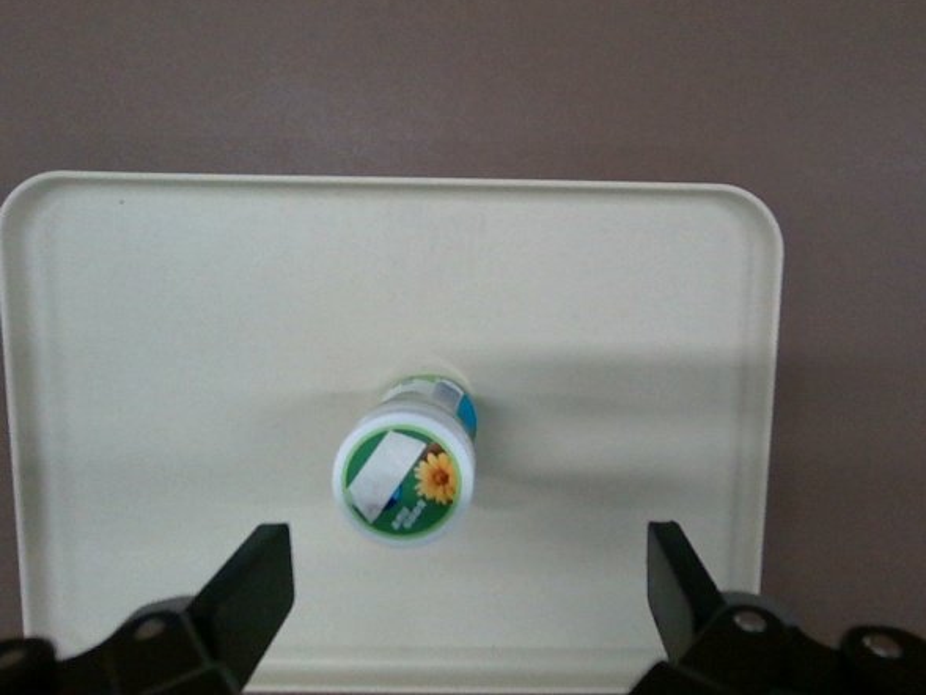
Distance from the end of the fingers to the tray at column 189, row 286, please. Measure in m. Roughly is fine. 0.23m
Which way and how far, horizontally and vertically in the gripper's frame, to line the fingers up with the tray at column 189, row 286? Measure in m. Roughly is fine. left: 0.15m / up: 0.05m
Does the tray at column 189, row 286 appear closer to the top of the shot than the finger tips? yes
